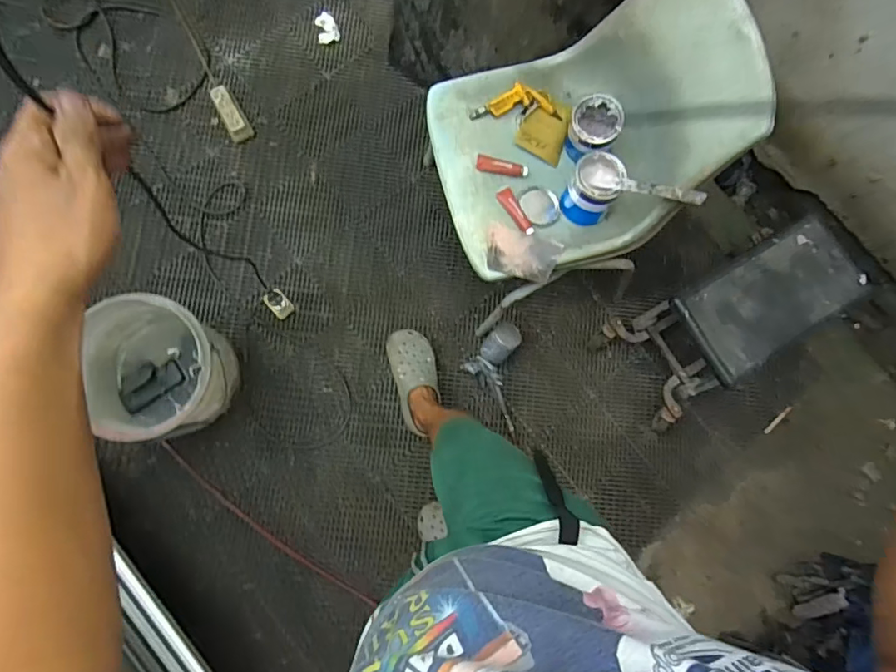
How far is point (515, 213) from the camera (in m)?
1.107
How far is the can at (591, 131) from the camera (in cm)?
111.3
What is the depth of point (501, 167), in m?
1.115
